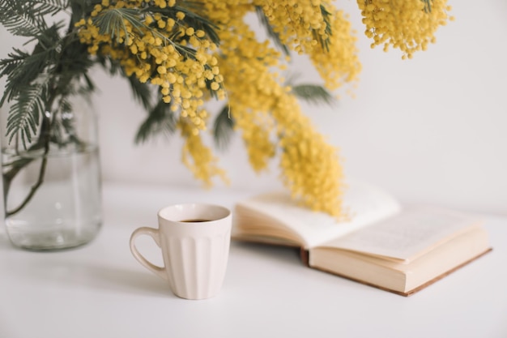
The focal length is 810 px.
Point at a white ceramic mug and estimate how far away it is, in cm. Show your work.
Pixel: (190, 248)
Edges: (187, 203), (193, 298)
Size in pixels = sqrt((193 - 187)**2 + (298 - 203)**2) = 95 px
Actual size ~ 8.9 cm
Distance from the camera = focal length * actual size / size in pixels = 810 * 8.9 / 95 = 75.9 cm
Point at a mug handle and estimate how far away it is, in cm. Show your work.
Pixel: (140, 256)
Edges: (139, 228), (164, 279)
Size in pixels = sqrt((164 - 139)**2 + (279 - 228)**2) = 57 px
Actual size ~ 5.5 cm
Distance from the camera = focal length * actual size / size in pixels = 810 * 5.5 / 57 = 78.2 cm
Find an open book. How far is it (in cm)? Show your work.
Pixel: (366, 236)
Edges: (235, 219), (487, 250)
Size in pixels = sqrt((487 - 235)**2 + (250 - 219)**2) = 254 px
Actual size ~ 26.8 cm
Distance from the camera = focal length * actual size / size in pixels = 810 * 26.8 / 254 = 85.5 cm
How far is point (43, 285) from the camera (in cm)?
79.8
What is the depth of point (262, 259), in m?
0.869
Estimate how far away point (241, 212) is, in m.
0.896
